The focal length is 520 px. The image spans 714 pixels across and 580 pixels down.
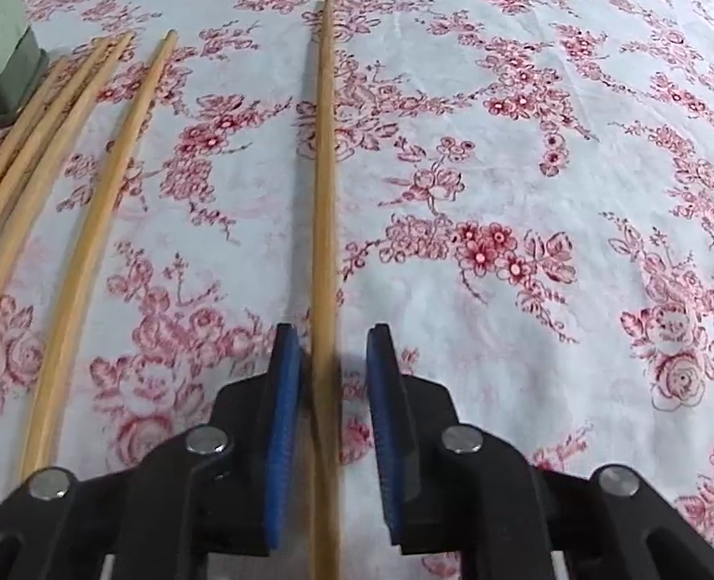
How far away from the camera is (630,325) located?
140mm

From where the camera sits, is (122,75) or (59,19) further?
(59,19)

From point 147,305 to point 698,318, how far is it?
0.552 feet

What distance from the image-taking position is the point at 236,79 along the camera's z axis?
19.3 cm

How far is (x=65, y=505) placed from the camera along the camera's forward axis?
0.209 feet

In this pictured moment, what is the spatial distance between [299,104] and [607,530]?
0.173 metres

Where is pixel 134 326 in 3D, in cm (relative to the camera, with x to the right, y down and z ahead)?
(-6.0, 1.1, 13.2)

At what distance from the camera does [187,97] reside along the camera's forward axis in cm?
18.5

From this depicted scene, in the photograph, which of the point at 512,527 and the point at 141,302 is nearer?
the point at 512,527

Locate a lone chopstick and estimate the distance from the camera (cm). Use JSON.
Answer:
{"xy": [326, 208], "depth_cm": 15.6}

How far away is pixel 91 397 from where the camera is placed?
120 millimetres

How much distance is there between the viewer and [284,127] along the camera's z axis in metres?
0.178

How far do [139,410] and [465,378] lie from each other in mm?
83

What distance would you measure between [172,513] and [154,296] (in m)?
0.084

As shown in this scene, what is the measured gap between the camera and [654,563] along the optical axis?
0.058 metres

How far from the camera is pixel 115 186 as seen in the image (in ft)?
0.506

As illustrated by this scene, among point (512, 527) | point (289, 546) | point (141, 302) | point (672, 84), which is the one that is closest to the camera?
point (512, 527)

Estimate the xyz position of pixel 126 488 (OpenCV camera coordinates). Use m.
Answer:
(-0.037, 0.033, 0.074)
